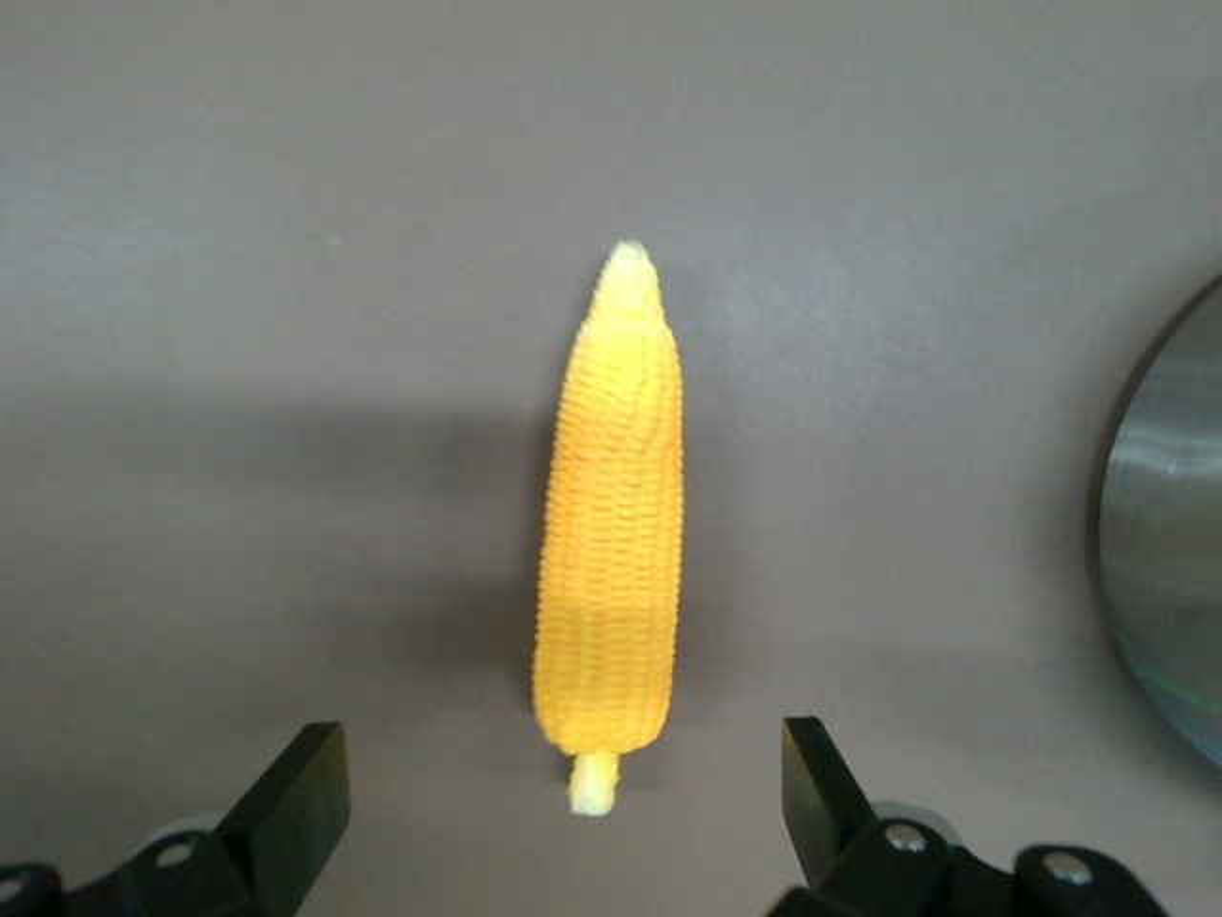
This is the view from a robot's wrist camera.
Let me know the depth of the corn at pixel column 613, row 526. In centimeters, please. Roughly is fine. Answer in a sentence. The camera sees the corn at pixel column 613, row 526 at a depth of 23 centimeters.
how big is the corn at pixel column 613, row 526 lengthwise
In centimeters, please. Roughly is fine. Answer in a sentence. The real-world length of the corn at pixel column 613, row 526 comes to approximately 19 centimeters.
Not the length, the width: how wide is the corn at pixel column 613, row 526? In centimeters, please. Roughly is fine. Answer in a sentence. In reality, the corn at pixel column 613, row 526 is 4 centimeters wide.
